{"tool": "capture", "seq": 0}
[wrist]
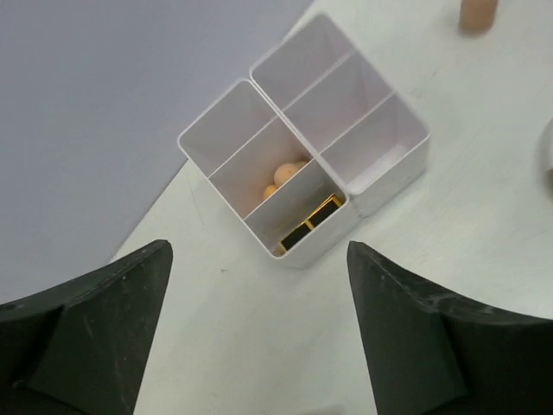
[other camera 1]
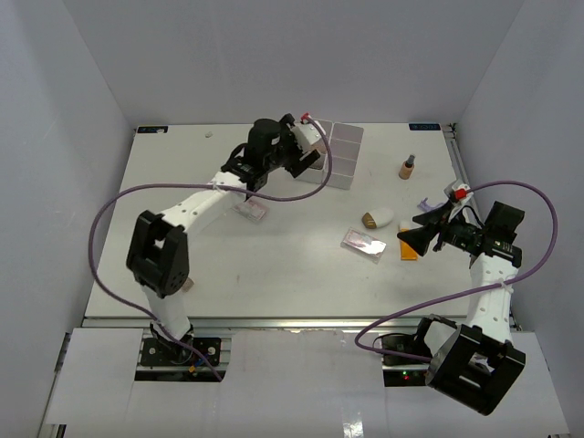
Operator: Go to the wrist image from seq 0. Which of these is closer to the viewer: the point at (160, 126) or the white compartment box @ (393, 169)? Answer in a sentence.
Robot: Between the point at (160, 126) and the white compartment box @ (393, 169), the one more in the foreground is the white compartment box @ (393, 169).
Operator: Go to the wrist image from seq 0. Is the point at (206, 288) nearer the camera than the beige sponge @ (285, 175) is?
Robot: No
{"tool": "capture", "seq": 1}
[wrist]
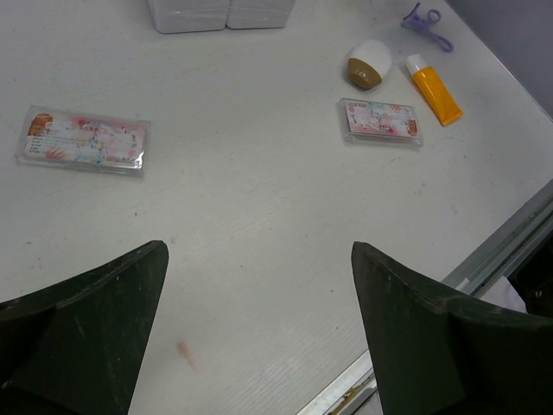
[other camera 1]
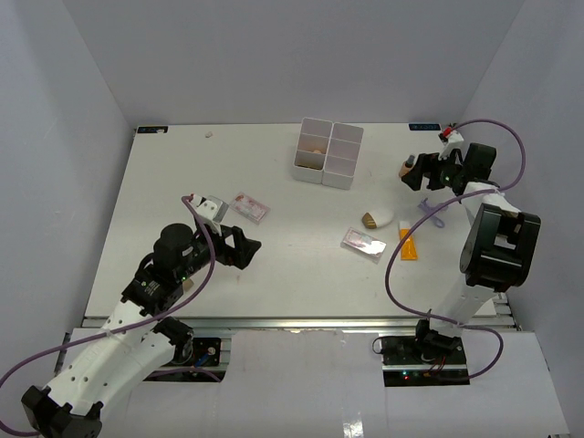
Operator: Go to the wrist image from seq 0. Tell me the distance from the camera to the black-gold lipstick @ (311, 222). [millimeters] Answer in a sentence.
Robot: Seen from the camera, the black-gold lipstick @ (311, 222) lies at a depth of 357 mm.
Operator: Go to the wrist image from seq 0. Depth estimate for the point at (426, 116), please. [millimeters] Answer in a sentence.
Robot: The camera sees the point at (426, 116) at a depth of 387 mm.
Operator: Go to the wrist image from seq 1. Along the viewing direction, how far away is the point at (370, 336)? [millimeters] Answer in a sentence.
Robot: The estimated depth of the point at (370, 336) from the camera is 123 mm.
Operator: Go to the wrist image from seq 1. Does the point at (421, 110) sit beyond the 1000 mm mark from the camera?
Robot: No
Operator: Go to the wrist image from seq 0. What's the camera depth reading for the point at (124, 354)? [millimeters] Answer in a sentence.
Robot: Looking through the camera, the point at (124, 354) is about 106 mm away.
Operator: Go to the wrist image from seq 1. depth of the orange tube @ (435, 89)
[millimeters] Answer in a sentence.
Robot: The camera is separated from the orange tube @ (435, 89) by 501 mm.
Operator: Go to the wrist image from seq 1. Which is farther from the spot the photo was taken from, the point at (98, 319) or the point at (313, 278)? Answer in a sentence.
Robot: Checking the point at (98, 319) against the point at (313, 278), the farther from the camera turns out to be the point at (313, 278).
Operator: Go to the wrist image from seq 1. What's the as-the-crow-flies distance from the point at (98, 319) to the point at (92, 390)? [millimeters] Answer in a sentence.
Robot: A string stretched from the point at (98, 319) to the point at (92, 390) would measure 19 mm.
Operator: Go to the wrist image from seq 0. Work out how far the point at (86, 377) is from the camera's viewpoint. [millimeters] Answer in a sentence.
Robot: The camera sees the point at (86, 377) at a depth of 84 mm.
